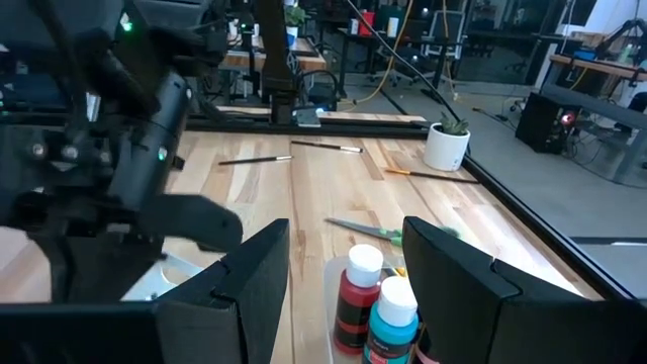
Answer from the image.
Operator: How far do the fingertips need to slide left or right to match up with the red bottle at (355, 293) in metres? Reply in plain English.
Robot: To line the gripper up with the red bottle at (355, 293), it needs to move 0.014m right.
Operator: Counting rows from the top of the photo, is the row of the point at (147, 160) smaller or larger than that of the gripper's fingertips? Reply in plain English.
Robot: The row number is smaller for the point at (147, 160).
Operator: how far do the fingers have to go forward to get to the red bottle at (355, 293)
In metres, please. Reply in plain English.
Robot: The red bottle at (355, 293) lies ahead of the gripper tips, along the gripper axis, by 0.107m.
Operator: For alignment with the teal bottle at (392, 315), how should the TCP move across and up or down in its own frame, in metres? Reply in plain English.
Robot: In the end effector's frame, pointing the fingers straight at the teal bottle at (392, 315) calls for a shift of 0.037m right and 0.111m down.
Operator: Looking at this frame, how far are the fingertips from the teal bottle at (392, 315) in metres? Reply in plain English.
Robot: The Euclidean distance from the gripper fingertips to the teal bottle at (392, 315) is 0.143m.
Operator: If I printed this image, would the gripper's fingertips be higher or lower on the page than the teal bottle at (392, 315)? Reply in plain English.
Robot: In the image, the gripper's fingertips appear higher than the teal bottle at (392, 315).
